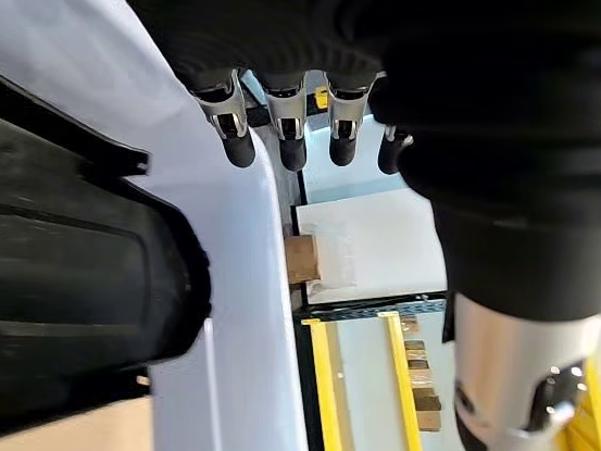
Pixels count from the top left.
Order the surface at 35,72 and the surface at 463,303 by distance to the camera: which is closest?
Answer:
The surface at 463,303 is the nearer one.
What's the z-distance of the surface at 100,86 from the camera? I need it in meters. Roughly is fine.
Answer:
The camera is 0.17 m from the surface at 100,86.
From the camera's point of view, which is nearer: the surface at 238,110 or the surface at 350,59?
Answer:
the surface at 350,59
